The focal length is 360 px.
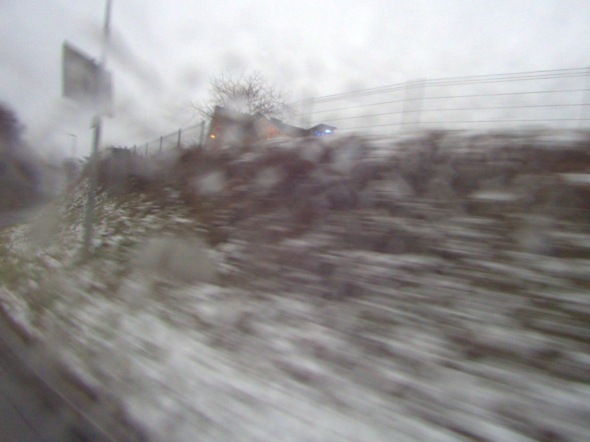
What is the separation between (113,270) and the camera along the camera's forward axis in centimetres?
548

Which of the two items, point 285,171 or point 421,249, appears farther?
point 285,171

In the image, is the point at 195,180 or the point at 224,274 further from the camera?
the point at 195,180

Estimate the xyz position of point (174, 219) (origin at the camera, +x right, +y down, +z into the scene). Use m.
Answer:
(-2.18, -0.02, 6.71)

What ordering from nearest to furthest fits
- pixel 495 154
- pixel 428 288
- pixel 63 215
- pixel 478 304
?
pixel 478 304
pixel 428 288
pixel 495 154
pixel 63 215

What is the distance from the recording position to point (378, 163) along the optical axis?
484cm

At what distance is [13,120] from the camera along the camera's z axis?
41.0 metres

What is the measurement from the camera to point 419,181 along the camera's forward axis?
435 cm

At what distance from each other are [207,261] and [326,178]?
6.29 ft

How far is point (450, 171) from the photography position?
14.0 feet

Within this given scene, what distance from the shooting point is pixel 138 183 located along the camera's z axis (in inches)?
394

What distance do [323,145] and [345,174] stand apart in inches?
43.1

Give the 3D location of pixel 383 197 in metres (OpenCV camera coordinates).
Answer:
(1.08, -0.28, 4.39)

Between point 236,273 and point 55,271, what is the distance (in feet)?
11.3

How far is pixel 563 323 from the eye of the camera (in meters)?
2.63

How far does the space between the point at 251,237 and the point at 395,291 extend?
2.25 m

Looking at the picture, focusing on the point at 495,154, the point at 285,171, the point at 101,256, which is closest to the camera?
the point at 495,154

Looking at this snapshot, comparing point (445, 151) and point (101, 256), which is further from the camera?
point (101, 256)

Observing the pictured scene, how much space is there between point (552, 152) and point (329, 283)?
2.71 metres

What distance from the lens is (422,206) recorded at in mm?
4009

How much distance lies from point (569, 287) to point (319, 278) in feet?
7.18

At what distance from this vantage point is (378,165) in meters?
4.77

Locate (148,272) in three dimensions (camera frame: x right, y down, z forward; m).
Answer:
(-2.05, 0.70, 5.19)
